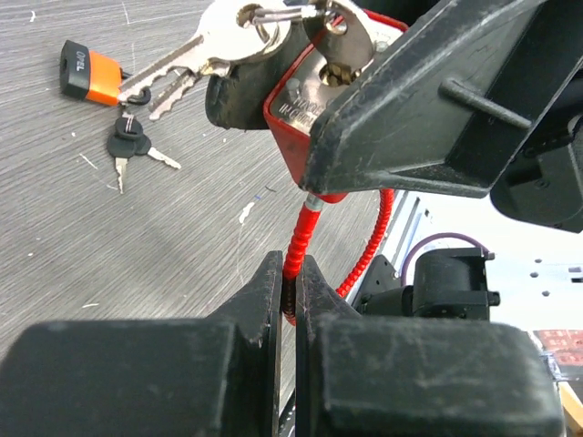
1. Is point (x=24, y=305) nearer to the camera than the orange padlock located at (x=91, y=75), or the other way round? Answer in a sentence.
Of the orange padlock located at (x=91, y=75) and point (x=24, y=305), the one in front from the camera's view is point (x=24, y=305).
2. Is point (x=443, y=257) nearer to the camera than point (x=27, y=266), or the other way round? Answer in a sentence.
Of point (x=27, y=266) and point (x=443, y=257), the one in front from the camera's view is point (x=27, y=266).
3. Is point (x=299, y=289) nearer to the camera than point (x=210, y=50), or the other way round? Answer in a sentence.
Of point (x=210, y=50) and point (x=299, y=289), the one in front from the camera's view is point (x=210, y=50).
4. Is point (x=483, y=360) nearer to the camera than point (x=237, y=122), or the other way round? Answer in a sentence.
Of point (x=237, y=122) and point (x=483, y=360), the one in front from the camera's view is point (x=483, y=360).
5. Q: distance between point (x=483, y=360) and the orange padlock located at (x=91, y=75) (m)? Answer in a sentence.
The vector from point (x=483, y=360) to the orange padlock located at (x=91, y=75) has a length of 0.339 meters.
